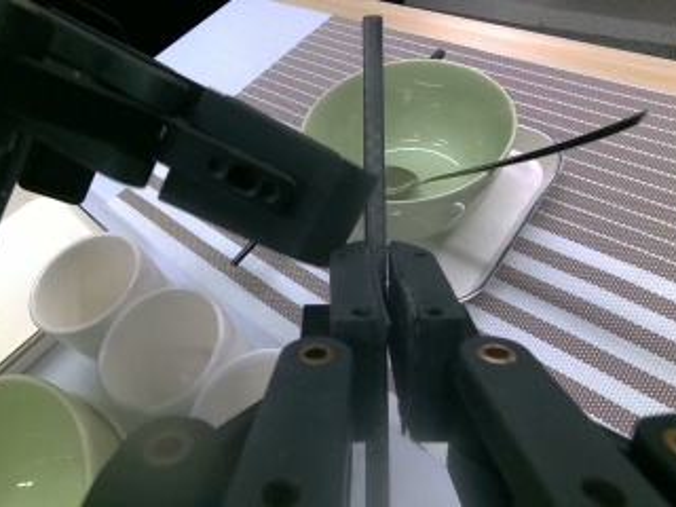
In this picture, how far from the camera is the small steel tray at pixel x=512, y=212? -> 28.9 centimetres.
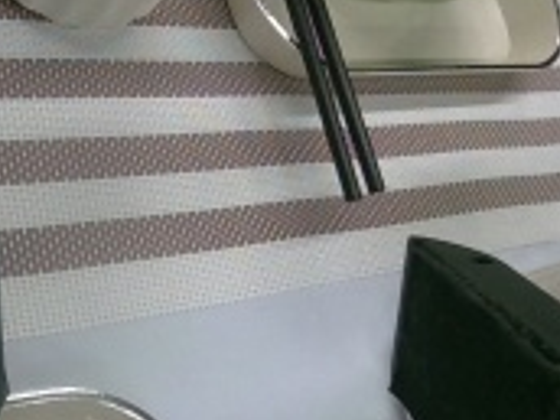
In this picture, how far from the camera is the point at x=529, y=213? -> 28.3 centimetres.
